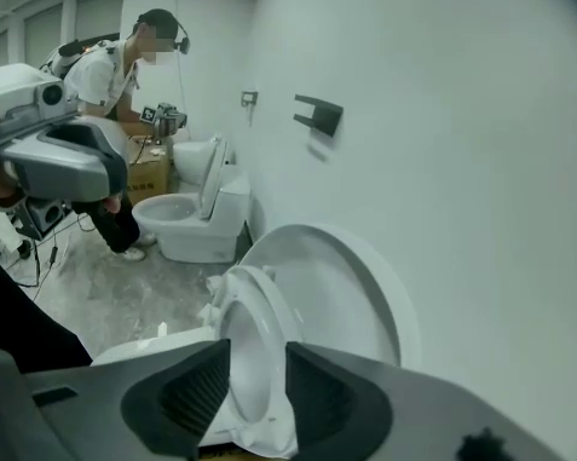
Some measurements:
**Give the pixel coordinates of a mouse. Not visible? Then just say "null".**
null

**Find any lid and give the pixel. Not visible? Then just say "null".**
(355, 293)

